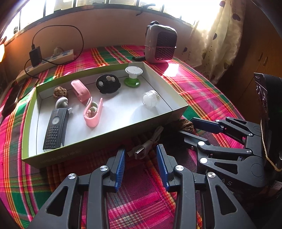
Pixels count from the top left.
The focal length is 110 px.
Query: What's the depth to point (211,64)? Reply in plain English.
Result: The camera is 565 mm from point (211,64).
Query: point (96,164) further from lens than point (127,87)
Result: Nope
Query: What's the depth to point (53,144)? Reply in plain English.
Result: That's 92 mm.
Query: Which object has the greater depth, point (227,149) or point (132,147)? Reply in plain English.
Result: That would be point (132,147).
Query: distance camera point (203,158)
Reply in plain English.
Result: Its depth is about 89 mm.
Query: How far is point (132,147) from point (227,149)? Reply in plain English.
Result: I get 116 mm.
